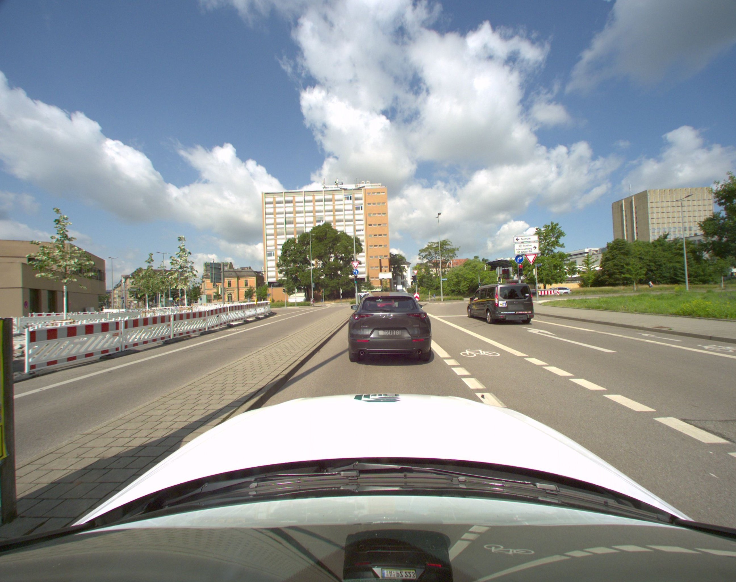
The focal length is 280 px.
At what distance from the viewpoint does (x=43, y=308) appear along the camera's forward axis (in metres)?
21.2

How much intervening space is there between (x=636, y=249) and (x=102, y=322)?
9395cm

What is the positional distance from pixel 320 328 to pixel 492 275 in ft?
182

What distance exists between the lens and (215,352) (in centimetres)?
769

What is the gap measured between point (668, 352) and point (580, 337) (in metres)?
2.28

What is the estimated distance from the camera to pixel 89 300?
3115cm

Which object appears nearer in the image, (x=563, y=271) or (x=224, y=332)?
(x=224, y=332)

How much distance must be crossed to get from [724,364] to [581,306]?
1324 centimetres

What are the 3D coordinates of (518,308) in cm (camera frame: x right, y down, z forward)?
(625, 80, 1183)

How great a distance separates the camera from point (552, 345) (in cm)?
732

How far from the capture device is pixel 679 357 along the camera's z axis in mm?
5890

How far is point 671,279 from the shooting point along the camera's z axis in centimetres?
6175

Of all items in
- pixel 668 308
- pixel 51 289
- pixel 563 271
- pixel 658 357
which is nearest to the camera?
pixel 658 357

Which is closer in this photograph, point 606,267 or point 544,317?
point 544,317

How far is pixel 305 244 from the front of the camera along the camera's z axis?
72.2m

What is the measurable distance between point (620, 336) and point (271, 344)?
10445mm

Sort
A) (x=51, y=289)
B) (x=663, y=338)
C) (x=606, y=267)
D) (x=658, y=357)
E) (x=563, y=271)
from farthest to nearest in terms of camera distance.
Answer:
(x=606, y=267), (x=563, y=271), (x=51, y=289), (x=663, y=338), (x=658, y=357)

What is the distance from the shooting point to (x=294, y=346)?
7179 millimetres

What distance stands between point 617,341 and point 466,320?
22.0 ft

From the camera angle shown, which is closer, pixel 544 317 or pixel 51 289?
pixel 544 317

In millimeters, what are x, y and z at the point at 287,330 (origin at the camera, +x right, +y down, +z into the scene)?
(-3634, 1725, 11711)

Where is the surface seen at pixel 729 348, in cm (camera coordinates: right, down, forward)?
(862, 140, 666)

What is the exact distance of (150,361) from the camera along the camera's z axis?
693cm
